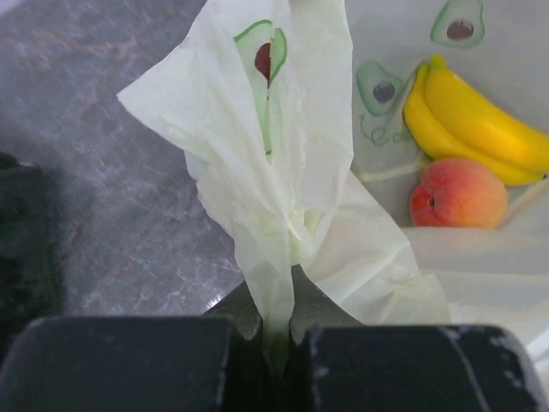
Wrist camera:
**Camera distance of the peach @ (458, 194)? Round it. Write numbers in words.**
Twenty-nine centimetres.

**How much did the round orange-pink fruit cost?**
The photo doesn't show a price, so I can't tell what it cost.

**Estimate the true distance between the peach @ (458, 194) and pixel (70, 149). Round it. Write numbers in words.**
Thirty-six centimetres.

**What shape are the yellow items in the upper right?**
They are long and gently curved.

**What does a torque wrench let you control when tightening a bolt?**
How much turning force is applied

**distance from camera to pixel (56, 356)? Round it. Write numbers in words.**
Three centimetres.

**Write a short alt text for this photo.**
Gripper holding a pale avocado-print bag near fruit

